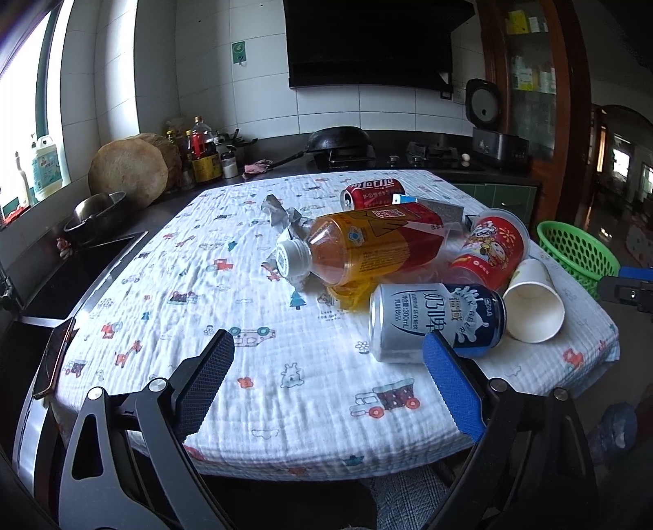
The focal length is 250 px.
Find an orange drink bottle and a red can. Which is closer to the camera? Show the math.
Orange drink bottle: pixel (367, 244), depth ≈ 21.9 cm
Red can: pixel (374, 191), depth ≈ 43.9 cm
Depths: 21.9 < 43.9
Closer to the camera: orange drink bottle
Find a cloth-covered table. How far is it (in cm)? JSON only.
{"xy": [253, 367], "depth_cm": 21.8}
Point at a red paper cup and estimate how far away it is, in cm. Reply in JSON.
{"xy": [489, 248], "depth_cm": 24.0}
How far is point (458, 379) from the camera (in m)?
0.075
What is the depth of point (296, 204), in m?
0.572
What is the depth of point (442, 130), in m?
1.257
